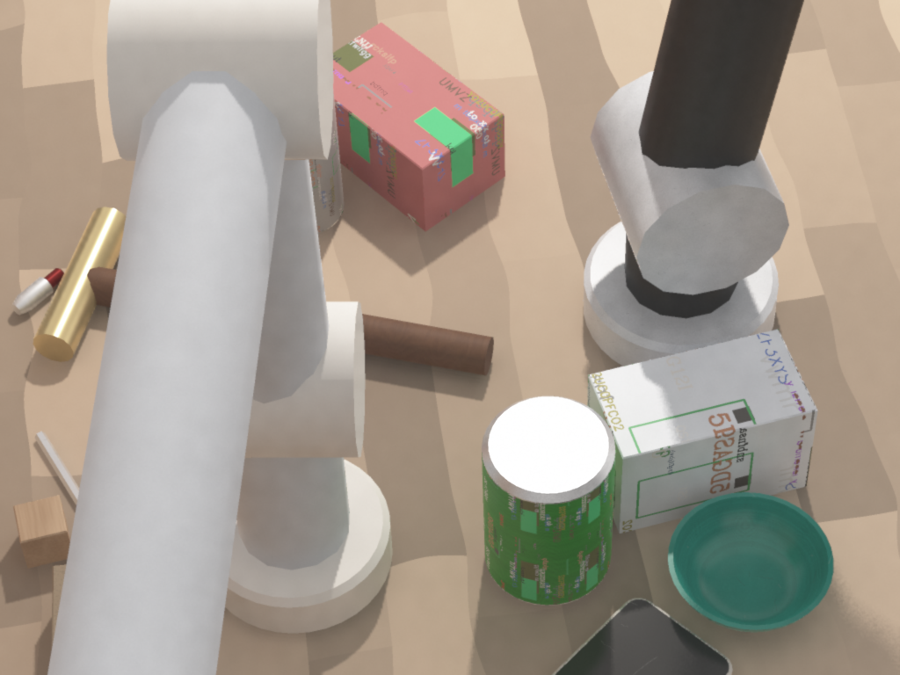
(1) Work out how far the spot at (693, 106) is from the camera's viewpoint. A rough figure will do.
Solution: 1.3 m
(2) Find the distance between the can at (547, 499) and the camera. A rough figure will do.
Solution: 1.3 m
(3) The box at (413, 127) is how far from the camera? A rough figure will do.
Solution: 1.5 m
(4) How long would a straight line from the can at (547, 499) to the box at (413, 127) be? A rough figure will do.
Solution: 0.3 m
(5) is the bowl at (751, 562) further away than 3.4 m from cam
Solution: nope
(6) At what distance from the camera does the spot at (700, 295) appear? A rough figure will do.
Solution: 1.4 m
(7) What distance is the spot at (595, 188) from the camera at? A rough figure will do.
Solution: 1.6 m
